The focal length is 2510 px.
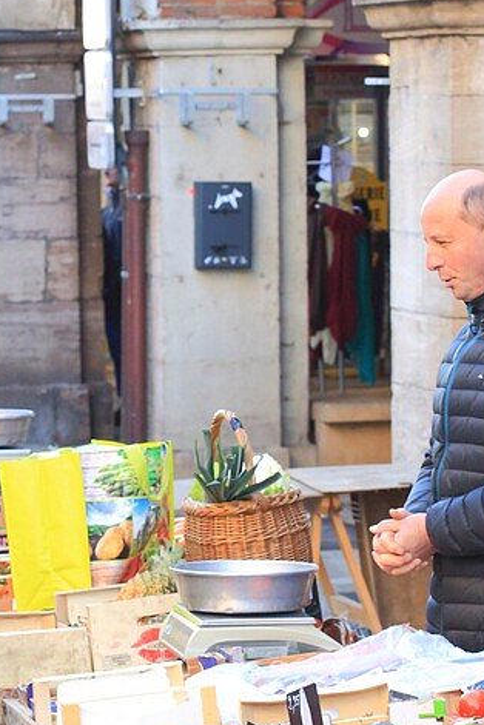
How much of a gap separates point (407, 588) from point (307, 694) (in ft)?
16.5

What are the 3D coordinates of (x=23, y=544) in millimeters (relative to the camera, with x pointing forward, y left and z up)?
(7174, 624, -521)

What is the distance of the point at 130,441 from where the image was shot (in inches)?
532

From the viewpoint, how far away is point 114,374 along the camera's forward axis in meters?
16.7

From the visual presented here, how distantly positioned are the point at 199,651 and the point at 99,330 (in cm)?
1036

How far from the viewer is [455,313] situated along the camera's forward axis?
31.5ft

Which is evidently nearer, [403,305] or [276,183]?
[403,305]

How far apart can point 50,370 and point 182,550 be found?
9.07 metres

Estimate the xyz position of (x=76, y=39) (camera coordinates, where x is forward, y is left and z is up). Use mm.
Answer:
(15830, 1046, 2046)

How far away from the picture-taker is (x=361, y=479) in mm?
9803

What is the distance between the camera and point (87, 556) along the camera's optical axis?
7.16 meters

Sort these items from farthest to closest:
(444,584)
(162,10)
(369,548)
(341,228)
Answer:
(341,228), (162,10), (369,548), (444,584)

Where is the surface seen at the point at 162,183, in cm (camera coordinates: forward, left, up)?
(1328, 42, 95)

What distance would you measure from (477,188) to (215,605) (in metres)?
1.48

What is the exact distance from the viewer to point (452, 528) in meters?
5.54

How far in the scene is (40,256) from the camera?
53.0ft

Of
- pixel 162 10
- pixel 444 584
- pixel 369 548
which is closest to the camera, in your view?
pixel 444 584

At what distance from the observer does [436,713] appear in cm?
523

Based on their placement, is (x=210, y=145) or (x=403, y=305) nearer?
(x=403, y=305)

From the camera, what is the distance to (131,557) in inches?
284

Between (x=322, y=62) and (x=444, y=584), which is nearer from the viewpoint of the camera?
(x=444, y=584)

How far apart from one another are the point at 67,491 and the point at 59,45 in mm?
9060

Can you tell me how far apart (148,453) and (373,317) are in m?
8.66
